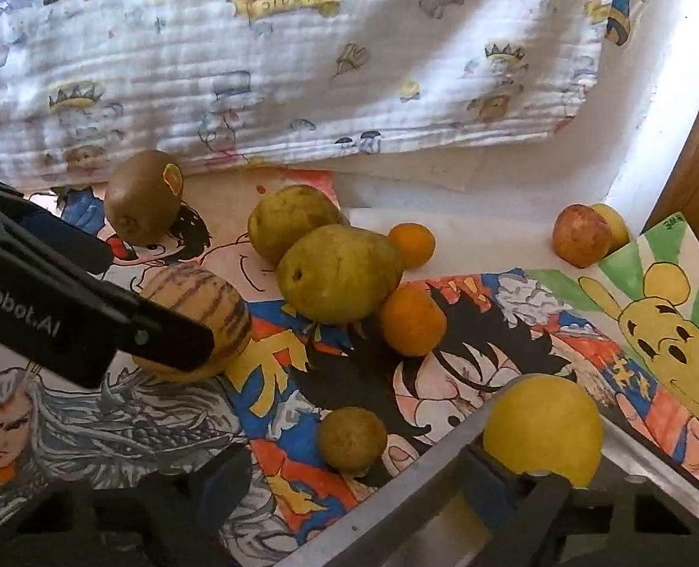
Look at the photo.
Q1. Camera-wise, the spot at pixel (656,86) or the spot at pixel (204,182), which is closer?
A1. Depth-wise, of the spot at pixel (656,86) and the spot at pixel (204,182), the nearer is the spot at pixel (204,182).

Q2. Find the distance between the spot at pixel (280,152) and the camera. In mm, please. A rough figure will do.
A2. Looking through the camera, the spot at pixel (280,152) is about 316 mm away.

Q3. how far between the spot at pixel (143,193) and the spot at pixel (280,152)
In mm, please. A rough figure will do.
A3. The distance from the spot at pixel (143,193) to the spot at pixel (280,152) is 108 mm.

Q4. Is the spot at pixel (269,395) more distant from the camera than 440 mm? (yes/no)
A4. no

